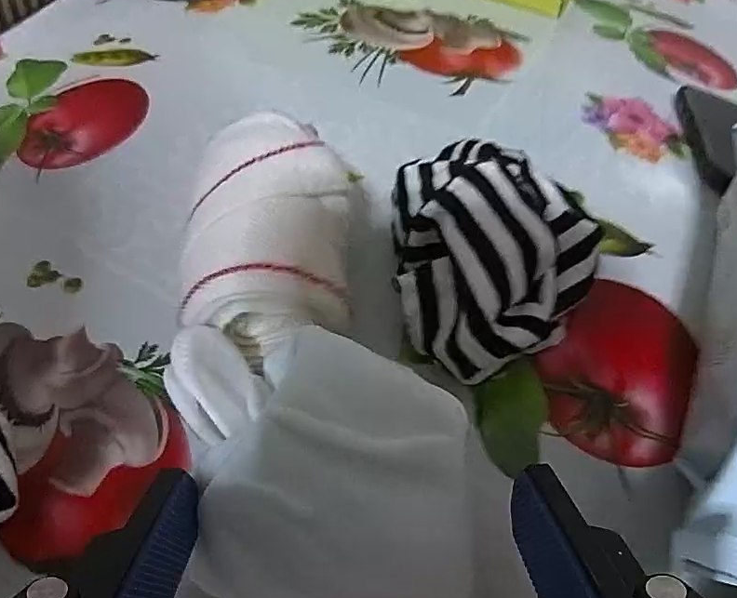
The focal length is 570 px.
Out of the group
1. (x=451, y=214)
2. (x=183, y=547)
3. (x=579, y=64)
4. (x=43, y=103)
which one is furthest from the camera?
(x=579, y=64)

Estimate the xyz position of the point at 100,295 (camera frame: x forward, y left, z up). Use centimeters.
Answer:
(17.6, 8.9, 0.2)

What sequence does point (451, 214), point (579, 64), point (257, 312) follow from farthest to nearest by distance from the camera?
point (579, 64) → point (451, 214) → point (257, 312)

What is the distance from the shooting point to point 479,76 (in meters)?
0.255

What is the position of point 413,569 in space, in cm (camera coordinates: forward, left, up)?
(10.6, -0.9, -5.5)

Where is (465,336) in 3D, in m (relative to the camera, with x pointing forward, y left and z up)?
(0.143, -0.024, -0.009)

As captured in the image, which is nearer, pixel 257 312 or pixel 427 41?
pixel 257 312

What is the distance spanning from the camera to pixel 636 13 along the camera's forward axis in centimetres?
32.8

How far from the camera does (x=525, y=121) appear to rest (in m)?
0.237

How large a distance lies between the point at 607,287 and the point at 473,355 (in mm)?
71

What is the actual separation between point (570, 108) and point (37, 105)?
260 millimetres

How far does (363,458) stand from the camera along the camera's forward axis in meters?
0.107

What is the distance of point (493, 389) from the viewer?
0.529 feet

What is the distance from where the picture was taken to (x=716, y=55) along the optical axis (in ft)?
1.007

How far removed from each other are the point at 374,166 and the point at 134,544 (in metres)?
0.164

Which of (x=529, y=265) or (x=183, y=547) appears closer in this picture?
(x=183, y=547)

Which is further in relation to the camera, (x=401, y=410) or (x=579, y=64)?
(x=579, y=64)

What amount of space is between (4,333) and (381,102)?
177mm

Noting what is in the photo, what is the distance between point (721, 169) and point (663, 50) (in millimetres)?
135

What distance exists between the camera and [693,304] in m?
0.182

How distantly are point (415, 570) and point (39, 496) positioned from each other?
0.107 metres

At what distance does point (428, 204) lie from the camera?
15.9cm

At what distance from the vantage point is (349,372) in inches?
4.41
